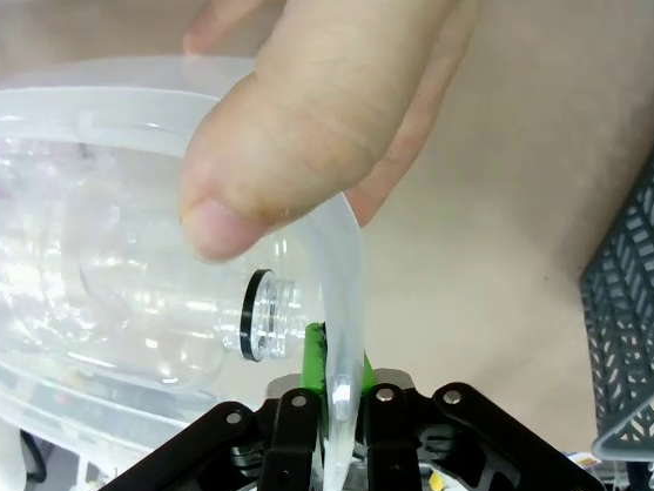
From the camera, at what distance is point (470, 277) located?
28.5 cm

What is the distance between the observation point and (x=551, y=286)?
0.275m

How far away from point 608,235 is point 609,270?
0.98 inches

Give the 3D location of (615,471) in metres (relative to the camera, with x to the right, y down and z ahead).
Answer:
(1.592, 1.232, 1.717)

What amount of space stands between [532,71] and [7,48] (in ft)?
1.120

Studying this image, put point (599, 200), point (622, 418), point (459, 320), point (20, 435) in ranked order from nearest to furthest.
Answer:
point (622, 418), point (599, 200), point (459, 320), point (20, 435)

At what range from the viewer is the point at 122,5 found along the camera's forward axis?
199 millimetres

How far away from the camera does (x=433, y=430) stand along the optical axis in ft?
0.333

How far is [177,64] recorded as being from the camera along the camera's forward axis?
21.8 centimetres

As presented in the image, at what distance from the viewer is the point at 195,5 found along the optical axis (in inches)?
7.75

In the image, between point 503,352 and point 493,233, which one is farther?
point 503,352

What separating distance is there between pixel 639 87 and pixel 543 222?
105mm

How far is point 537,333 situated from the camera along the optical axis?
0.308 m

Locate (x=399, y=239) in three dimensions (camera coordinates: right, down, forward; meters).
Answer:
(0.047, -0.004, 0.275)

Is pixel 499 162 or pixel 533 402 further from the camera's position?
pixel 533 402

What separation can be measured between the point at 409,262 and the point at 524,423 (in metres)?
0.264

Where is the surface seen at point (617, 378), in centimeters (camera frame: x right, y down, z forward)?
(15.9, 7.2, 18.7)

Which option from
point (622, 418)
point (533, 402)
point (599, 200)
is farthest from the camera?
point (533, 402)

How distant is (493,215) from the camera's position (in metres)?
0.250

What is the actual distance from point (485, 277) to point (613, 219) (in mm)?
99

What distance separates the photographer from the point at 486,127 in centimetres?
21.5

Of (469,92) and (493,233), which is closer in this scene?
(469,92)

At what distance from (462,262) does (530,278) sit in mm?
53
